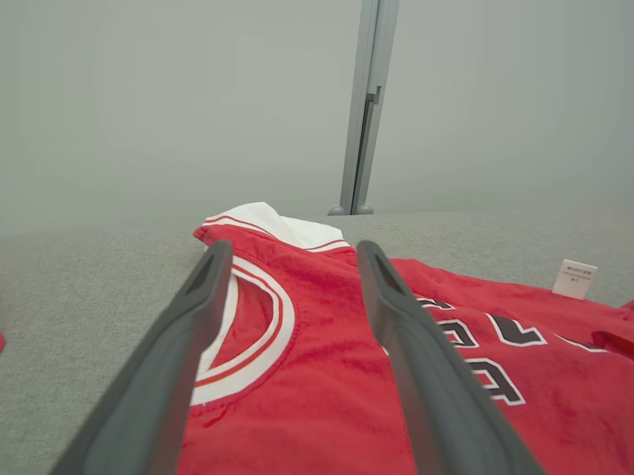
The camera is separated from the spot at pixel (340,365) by 0.217 meters.
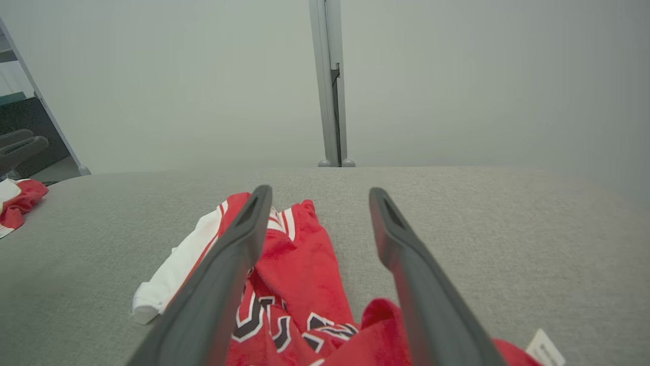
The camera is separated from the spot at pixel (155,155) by 0.833 meters.
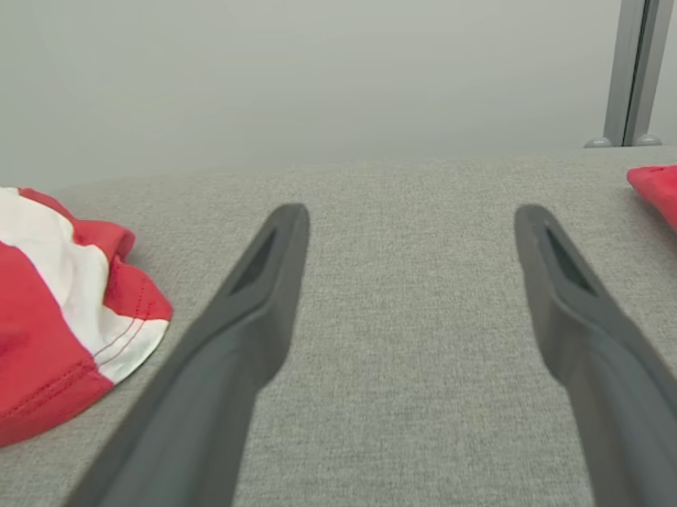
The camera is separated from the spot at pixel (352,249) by 0.332 meters.
